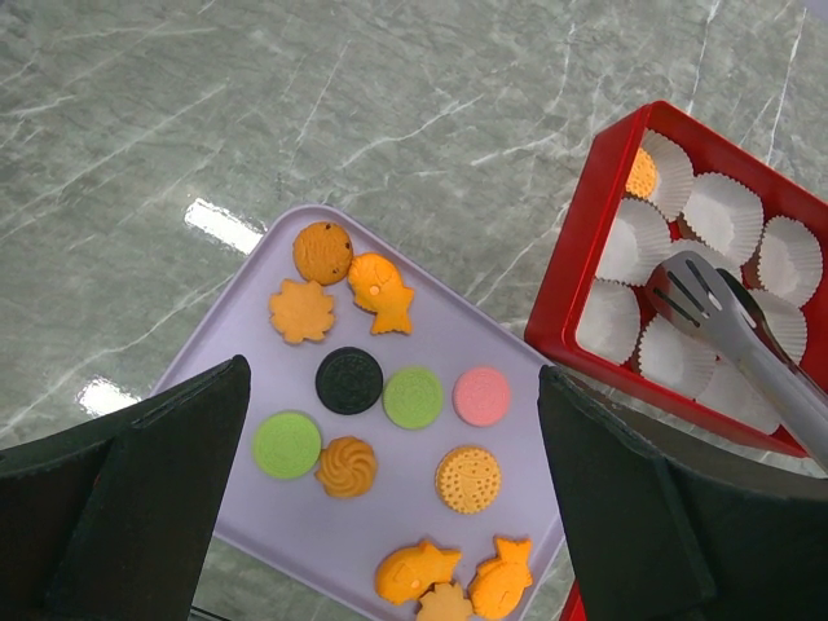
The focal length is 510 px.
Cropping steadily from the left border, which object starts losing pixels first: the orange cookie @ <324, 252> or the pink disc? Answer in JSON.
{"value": "the orange cookie"}

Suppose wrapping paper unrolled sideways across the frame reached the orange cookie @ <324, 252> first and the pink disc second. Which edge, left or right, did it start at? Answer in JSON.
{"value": "left"}

